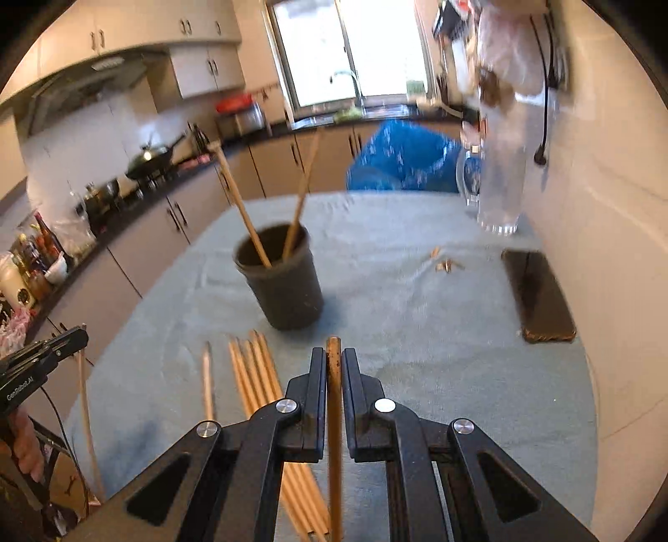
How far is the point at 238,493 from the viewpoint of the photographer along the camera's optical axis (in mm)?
40

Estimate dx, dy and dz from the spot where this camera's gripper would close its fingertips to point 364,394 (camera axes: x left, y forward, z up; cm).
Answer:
(-1.1, -4.6, 0.0)

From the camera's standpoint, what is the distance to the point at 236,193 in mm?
256

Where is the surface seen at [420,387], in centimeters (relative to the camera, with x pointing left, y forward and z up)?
(-8.5, 21.7, -9.3)

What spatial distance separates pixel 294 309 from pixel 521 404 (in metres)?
0.257

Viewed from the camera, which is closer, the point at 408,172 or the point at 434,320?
the point at 434,320

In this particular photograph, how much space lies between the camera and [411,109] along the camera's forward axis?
1.276 metres

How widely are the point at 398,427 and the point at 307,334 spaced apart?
0.758 ft

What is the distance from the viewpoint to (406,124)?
0.637 m

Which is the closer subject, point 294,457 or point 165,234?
point 294,457

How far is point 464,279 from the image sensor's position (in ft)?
0.995

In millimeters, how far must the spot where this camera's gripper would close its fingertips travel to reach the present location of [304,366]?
140

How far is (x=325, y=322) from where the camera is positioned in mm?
299

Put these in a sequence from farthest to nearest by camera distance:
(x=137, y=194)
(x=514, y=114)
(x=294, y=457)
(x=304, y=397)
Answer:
1. (x=137, y=194)
2. (x=514, y=114)
3. (x=304, y=397)
4. (x=294, y=457)

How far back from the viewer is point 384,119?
45.30 inches

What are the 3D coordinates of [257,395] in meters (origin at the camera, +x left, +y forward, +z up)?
(0.073, 0.238, -0.109)

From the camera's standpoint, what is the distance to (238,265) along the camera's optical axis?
245mm

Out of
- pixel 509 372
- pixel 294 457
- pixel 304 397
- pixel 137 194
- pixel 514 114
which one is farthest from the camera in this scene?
pixel 137 194

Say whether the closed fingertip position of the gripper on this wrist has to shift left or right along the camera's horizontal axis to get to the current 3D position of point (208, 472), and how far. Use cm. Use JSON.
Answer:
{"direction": "left", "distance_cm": 3.2}

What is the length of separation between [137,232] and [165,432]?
3.319 feet

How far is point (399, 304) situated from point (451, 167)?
0.441 metres

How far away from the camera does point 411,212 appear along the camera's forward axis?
1.472ft

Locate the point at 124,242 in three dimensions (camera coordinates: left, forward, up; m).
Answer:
(0.864, 0.809, 0.193)

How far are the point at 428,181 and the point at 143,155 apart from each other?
1.402 meters

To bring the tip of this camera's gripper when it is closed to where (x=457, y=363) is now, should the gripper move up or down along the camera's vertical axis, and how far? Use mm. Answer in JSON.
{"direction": "down", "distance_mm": 38}

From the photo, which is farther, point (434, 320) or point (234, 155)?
point (234, 155)

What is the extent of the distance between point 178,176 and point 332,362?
1.427 metres
